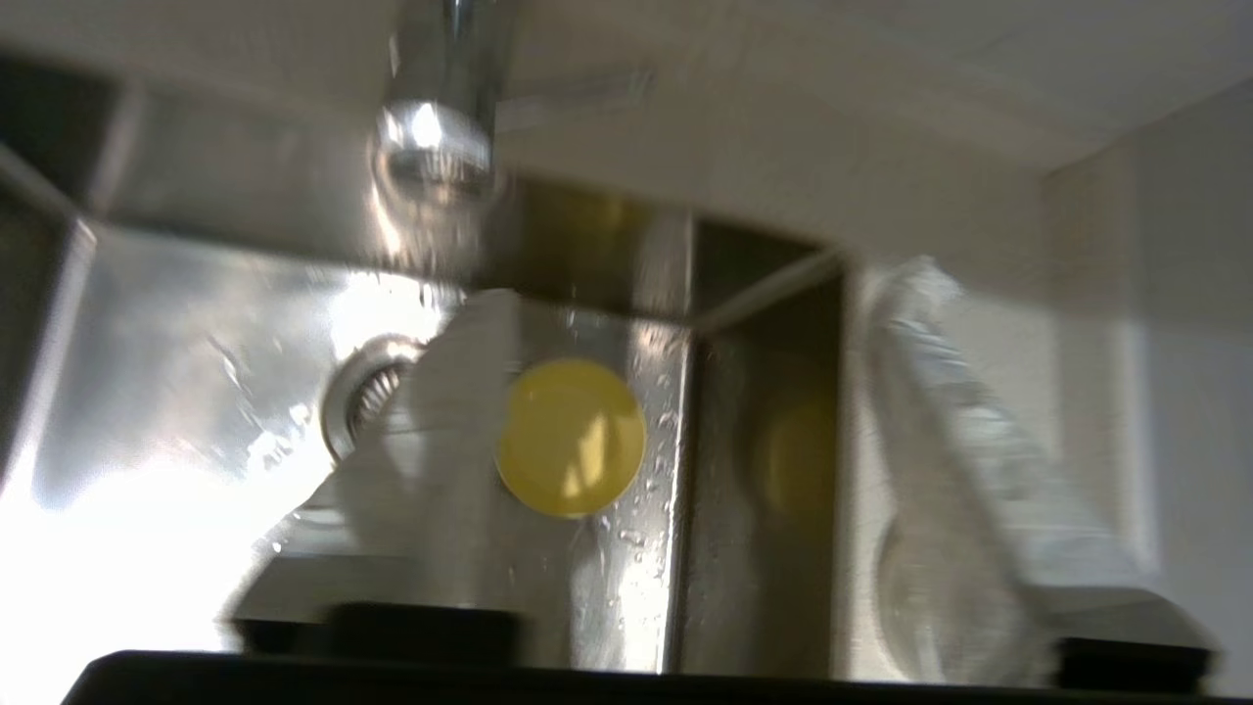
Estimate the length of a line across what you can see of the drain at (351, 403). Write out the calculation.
Actual size ≈ 9.6 cm
Endpoints: (326, 440), (397, 336)
Size in the image = √((397 - 326)² + (440 - 336)²) = 126 px
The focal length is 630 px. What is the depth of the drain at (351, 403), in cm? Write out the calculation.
Distance = focal length × actual size / size in the image = 630 × 9.6 / 126 = 48.0 cm
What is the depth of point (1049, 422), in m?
0.425
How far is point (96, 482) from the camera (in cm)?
44.0
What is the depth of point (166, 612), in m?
0.439
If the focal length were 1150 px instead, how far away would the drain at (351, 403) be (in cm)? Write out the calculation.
Distance = focal length × actual size / size in the image = 1150 × 9.6 / 126 = 87.6 cm
